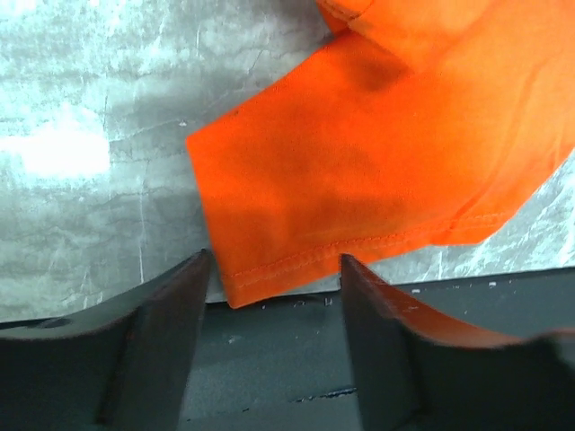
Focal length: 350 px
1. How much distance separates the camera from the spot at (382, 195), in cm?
14.3
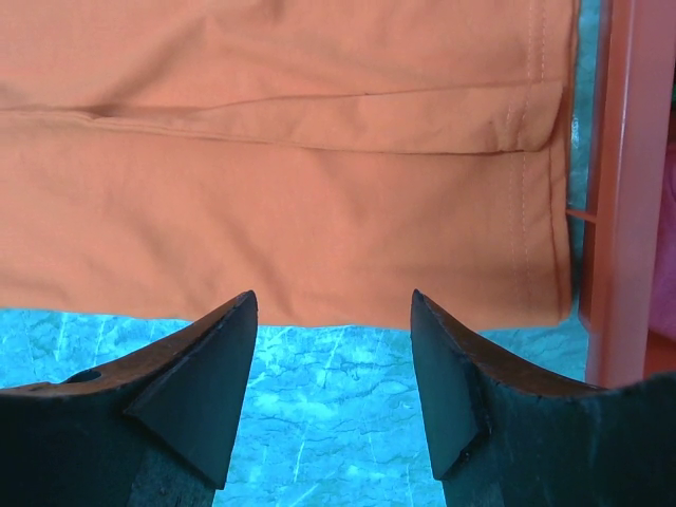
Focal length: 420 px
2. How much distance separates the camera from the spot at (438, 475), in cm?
10.1
